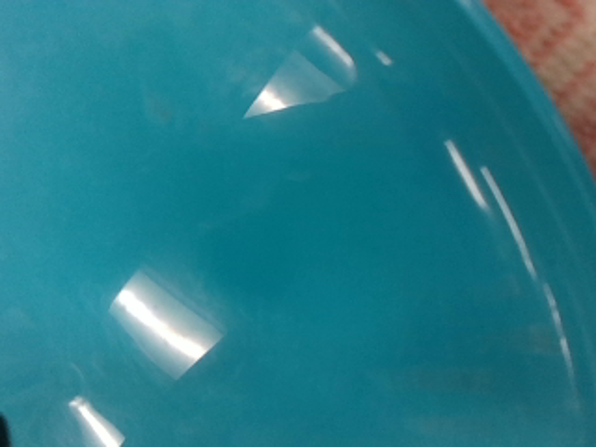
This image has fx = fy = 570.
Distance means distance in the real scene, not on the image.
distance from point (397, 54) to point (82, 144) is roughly 0.049 m
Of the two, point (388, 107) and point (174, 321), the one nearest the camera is point (388, 107).
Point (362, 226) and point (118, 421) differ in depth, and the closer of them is point (362, 226).
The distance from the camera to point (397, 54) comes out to 0.064 m.
